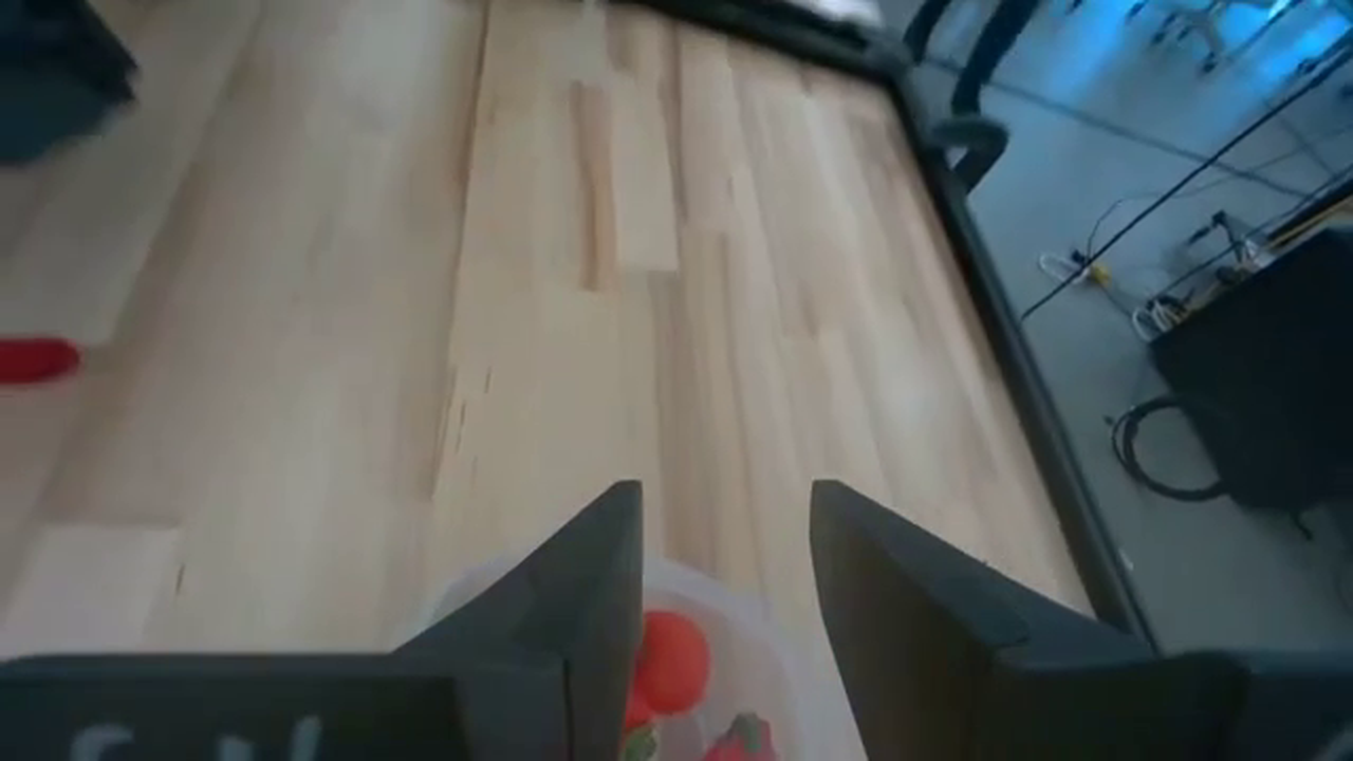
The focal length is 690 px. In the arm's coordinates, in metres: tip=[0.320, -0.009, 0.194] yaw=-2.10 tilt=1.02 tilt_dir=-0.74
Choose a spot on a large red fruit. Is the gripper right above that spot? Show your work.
Large red fruit: at (673, 647)
Going straight down, the gripper lands at: (526, 723)
Offset right in the image: about 0.049 m
Offset up in the image: about 0.025 m
Image right, in the arm's axes = (cos(yaw), sin(yaw)) = (cos(-2.10), sin(-2.10)) = (-0.505, -0.863)
Image up, in the arm's axes = (-sin(yaw), cos(yaw)) = (0.863, -0.505)
Move = offset right * image right + offset up * image up = 0.049 * (-0.505, -0.863) + 0.025 * (0.863, -0.505) = (-0.003, -0.055) m
Target = tip + move = (0.320, -0.009) + (-0.003, -0.055) = (0.317, -0.064) m
Length of the move = sqrt((-0.003)^2 + (-0.055)^2) = 0.055 m
Lined up (within 0.02 m)? 0.055 >= 0.02, so no
